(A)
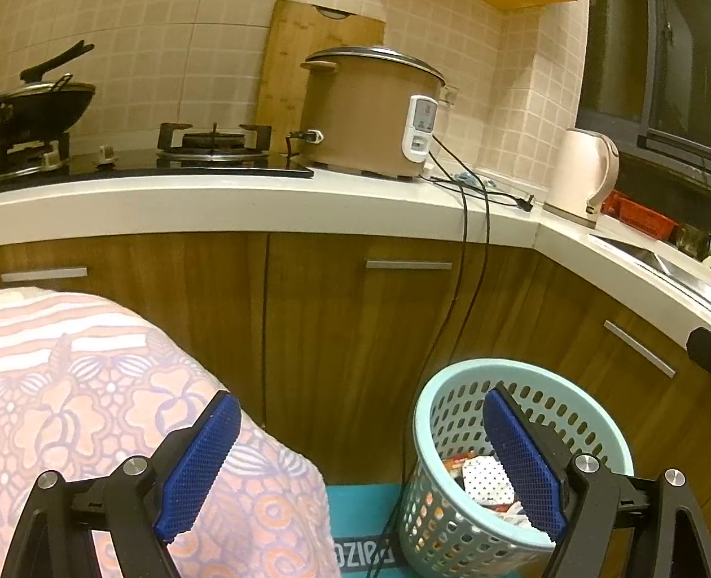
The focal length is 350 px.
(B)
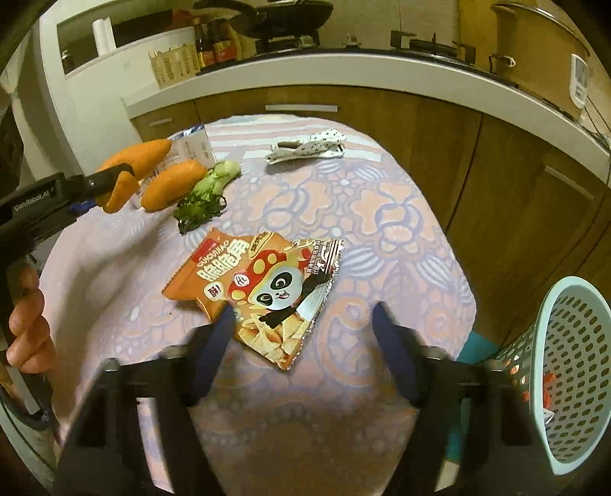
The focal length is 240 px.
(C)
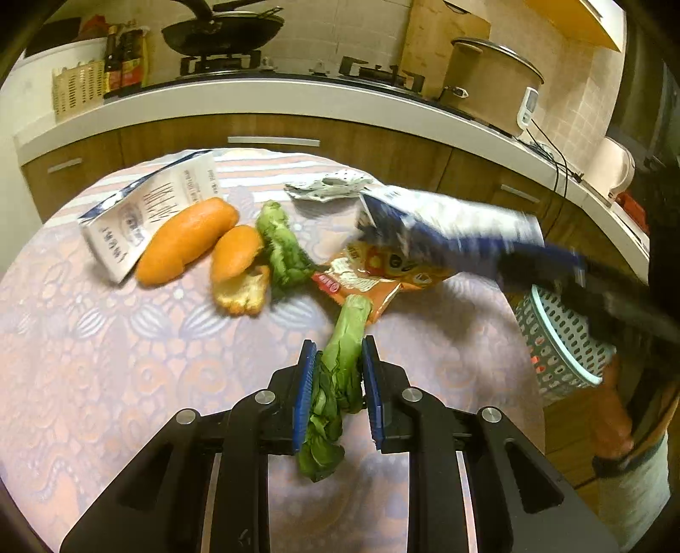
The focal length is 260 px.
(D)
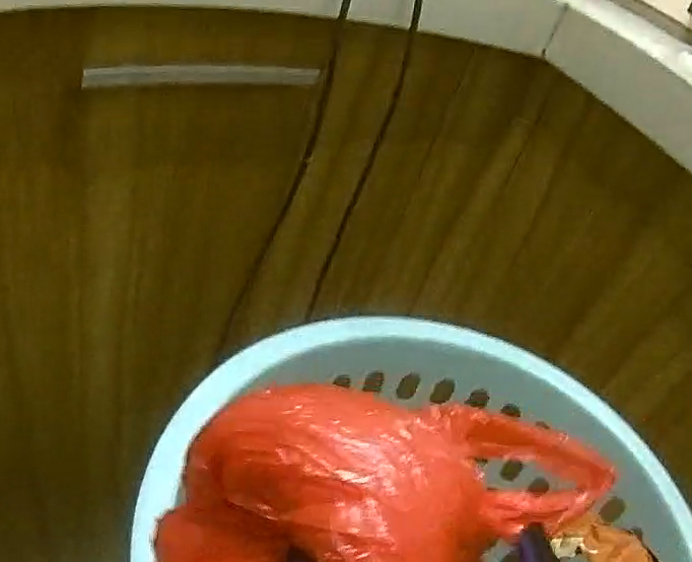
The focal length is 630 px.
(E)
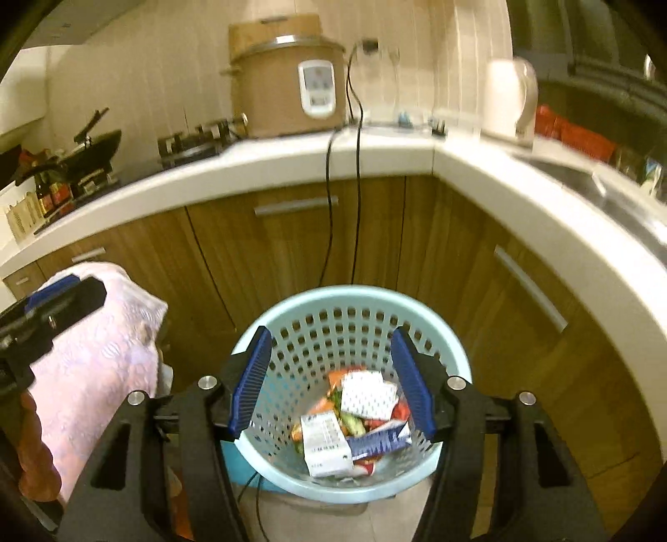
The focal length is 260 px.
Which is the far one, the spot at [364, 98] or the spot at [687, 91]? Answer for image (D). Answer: the spot at [364, 98]
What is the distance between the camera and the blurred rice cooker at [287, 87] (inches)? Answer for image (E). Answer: 16.3 inches
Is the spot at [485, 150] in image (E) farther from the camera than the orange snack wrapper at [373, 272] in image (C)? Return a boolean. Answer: true
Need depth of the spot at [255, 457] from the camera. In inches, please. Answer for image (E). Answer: 7.1 inches
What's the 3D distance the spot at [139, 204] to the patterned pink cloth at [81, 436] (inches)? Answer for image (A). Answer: 9.7 inches
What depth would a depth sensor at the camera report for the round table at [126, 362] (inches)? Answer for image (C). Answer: 4.6 inches
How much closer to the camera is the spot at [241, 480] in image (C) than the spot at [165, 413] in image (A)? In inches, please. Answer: 6.3 inches
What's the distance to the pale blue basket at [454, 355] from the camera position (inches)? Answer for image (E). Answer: 9.9 inches
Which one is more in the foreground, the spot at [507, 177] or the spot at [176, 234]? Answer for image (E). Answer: the spot at [507, 177]
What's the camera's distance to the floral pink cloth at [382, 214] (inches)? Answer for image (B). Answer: 7.5 inches
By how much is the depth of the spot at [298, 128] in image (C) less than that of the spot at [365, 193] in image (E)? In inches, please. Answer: 3.3 inches
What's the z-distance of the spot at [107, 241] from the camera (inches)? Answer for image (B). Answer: 8.5 inches
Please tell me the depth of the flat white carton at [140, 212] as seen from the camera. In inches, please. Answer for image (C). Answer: 6.2 inches
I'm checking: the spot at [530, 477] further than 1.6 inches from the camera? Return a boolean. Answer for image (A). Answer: true
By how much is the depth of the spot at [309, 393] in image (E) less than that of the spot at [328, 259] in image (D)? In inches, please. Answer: 2.9 inches
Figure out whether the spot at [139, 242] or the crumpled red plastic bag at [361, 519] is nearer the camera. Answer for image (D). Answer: the crumpled red plastic bag at [361, 519]
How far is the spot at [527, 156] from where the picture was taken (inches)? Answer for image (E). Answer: 14.5 inches
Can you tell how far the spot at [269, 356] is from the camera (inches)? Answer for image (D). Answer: 11.1 inches
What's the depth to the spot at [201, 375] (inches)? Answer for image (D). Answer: 20.4 inches
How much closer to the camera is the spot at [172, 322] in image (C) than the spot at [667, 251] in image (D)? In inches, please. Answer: 9.2 inches
